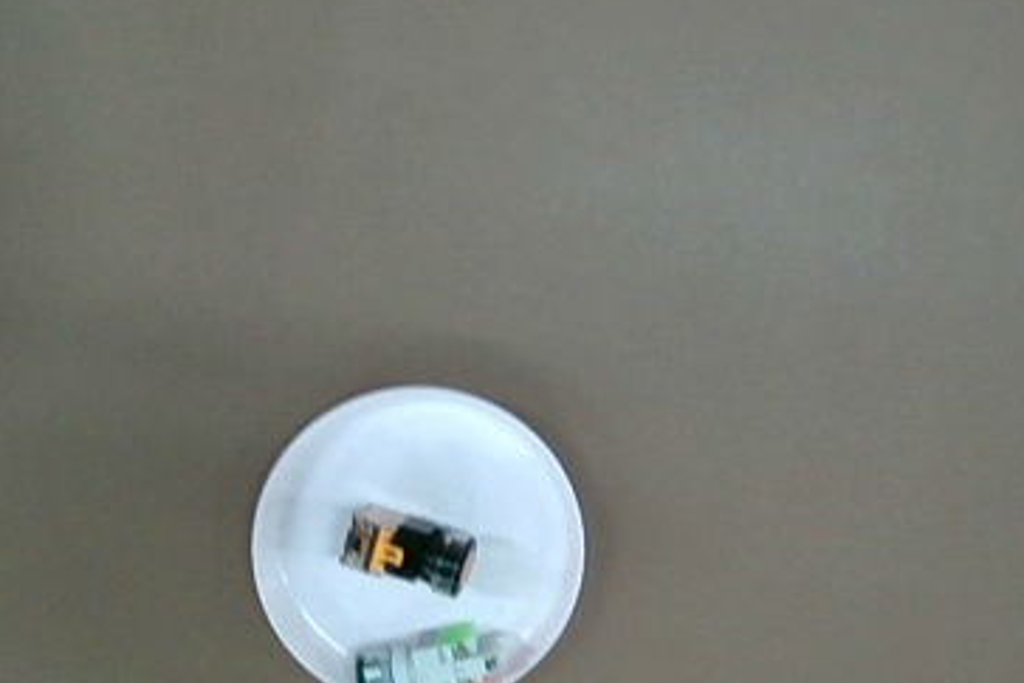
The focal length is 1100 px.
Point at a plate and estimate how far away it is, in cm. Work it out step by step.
Pixel: (444, 455)
Endpoints: (252, 548), (582, 548)
Apparent size = 582 − 252 = 330 px
Actual size ≈ 18.2 cm
Distance = focal length × actual size ÷ apparent size = 1100 × 18.2 ÷ 330 = 60.7 cm
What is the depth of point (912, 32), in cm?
61.9
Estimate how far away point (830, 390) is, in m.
0.632
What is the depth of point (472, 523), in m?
0.617
